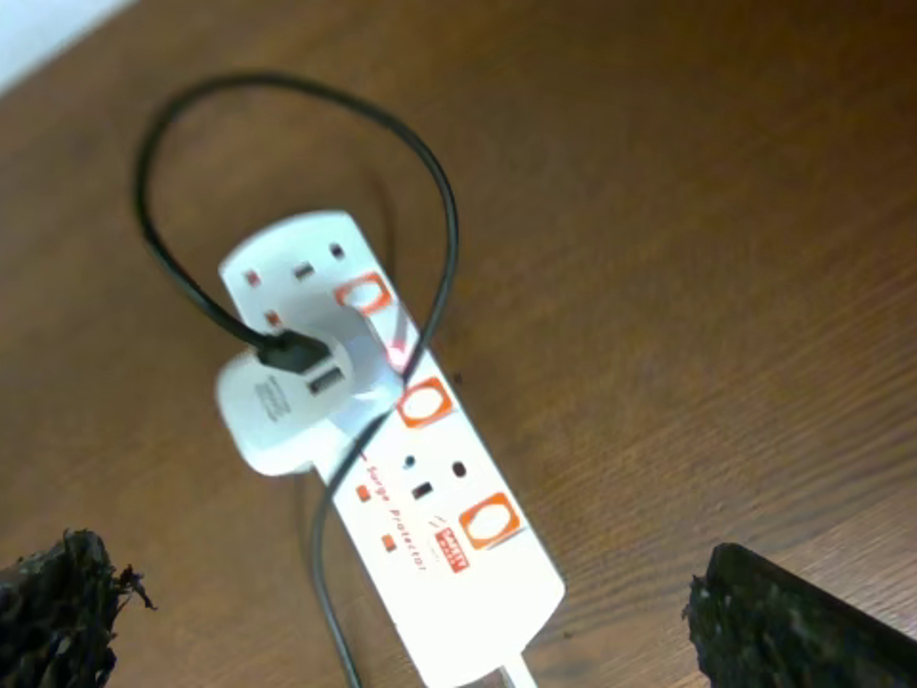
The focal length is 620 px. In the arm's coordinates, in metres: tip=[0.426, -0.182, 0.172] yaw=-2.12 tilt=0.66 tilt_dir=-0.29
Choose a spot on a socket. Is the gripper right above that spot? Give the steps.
Socket: pixel (417, 486)
Going straight down, the gripper lands at: (487, 510)
Gap right in the picture ≈ -0.028 m
Gap up in the picture ≈ 0.009 m
Picture right, in the arm's axes = (cos(yaw), sin(yaw)) = (cos(-2.12), sin(-2.12)) = (-0.522, -0.853)
Picture up, in the arm's axes = (-sin(yaw), cos(yaw)) = (0.853, -0.522)
Move = gap right * picture right + gap up * picture up = -0.028 * (-0.522, -0.853) + 0.009 * (0.853, -0.522) = (0.022, 0.019) m
Goal = tip + move = (0.426, -0.182) + (0.022, 0.019) = (0.448, -0.163) m
Distance to move = sqrt(0.022^2 + 0.019^2) = 0.029 m
Lined up (within 0.02 m)? 0.029 >= 0.02, so no
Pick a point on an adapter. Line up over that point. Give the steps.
Adapter: pixel (283, 406)
Going straight down, the gripper lands at: (487, 510)
Gap right in the picture ≈ -0.072 m
Gap up in the picture ≈ 0.038 m
Picture right, in the arm's axes = (cos(yaw), sin(yaw)) = (cos(-2.12), sin(-2.12)) = (-0.522, -0.853)
Picture up, in the arm's axes = (-sin(yaw), cos(yaw)) = (0.853, -0.522)
Move = gap right * picture right + gap up * picture up = -0.072 * (-0.522, -0.853) + 0.038 * (0.853, -0.522) = (0.070, 0.042) m
Goal = tip + move = (0.426, -0.182) + (0.070, 0.042) = (0.496, -0.140) m
Distance to move = sqrt(0.070^2 + 0.042^2) = 0.082 m
Lined up to begin with (within 0.02 m)? 0.082 >= 0.02, so no
